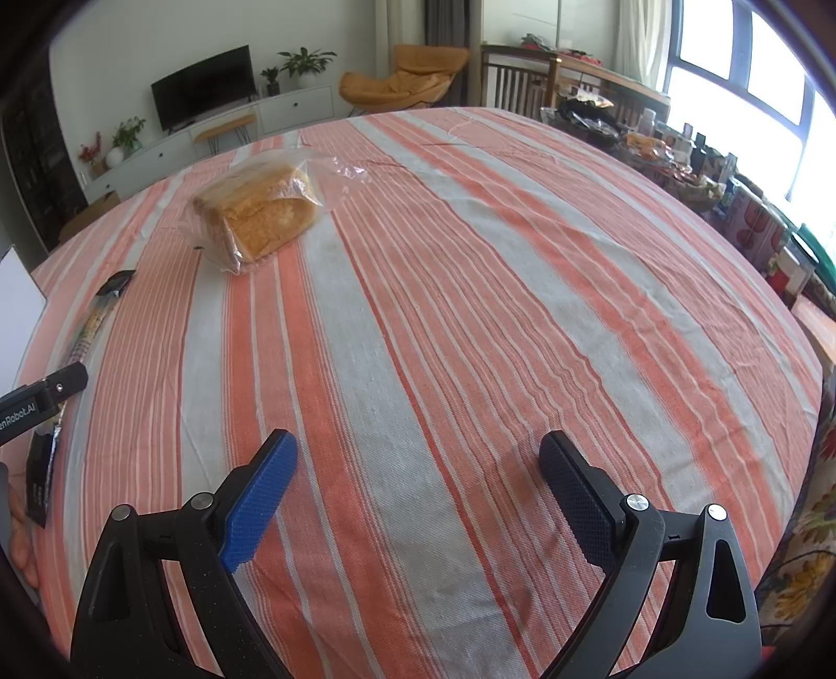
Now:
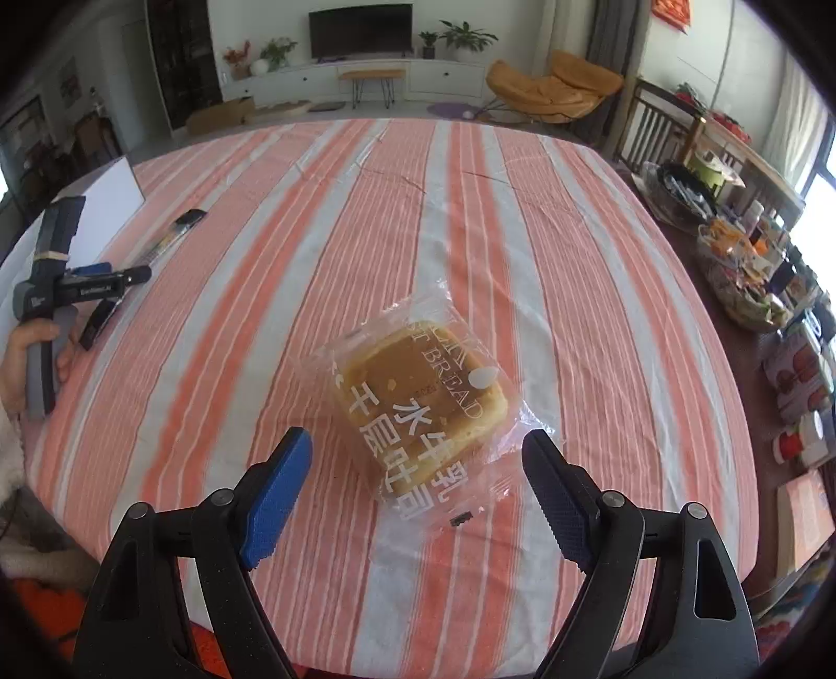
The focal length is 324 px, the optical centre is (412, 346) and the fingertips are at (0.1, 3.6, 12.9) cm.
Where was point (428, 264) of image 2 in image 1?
[480, 221]
